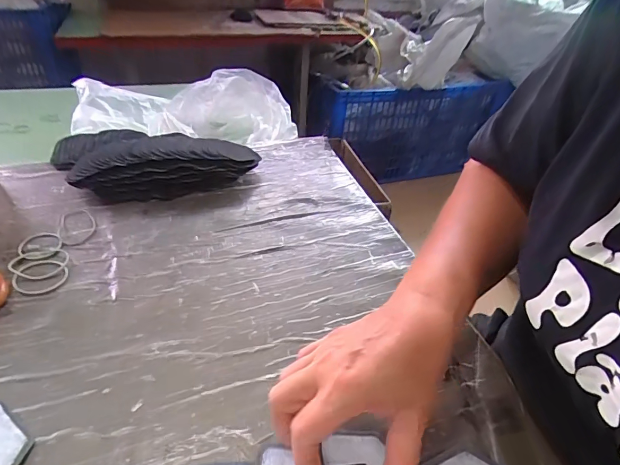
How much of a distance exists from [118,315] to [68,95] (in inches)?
24.20

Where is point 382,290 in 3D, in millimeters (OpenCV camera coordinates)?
(74, 60, 397)

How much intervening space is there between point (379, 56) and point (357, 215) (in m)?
1.91

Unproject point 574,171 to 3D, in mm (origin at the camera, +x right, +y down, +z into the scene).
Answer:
(161, -37, 235)

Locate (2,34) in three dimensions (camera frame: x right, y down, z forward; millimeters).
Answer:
(-850, -547, 1071)

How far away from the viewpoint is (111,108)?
0.63 m

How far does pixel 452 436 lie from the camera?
291 millimetres

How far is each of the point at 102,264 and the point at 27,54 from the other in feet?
3.64

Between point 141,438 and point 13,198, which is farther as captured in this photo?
point 13,198

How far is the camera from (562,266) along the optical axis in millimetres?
235

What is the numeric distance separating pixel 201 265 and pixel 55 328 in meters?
0.14

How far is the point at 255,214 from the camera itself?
0.48 m

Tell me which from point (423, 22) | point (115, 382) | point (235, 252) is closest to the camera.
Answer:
point (115, 382)

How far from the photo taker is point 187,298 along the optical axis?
1.240 feet

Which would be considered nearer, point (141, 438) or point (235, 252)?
point (141, 438)

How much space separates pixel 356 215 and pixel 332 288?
0.14 meters

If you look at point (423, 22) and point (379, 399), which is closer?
point (379, 399)

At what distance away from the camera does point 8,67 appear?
1163 mm

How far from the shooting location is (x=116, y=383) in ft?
1.01

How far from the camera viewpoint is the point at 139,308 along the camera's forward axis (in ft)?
1.19

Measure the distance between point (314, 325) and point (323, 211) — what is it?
182mm

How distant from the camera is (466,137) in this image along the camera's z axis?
7.157 ft

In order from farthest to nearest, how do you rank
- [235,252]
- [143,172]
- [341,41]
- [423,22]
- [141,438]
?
[423,22], [341,41], [143,172], [235,252], [141,438]
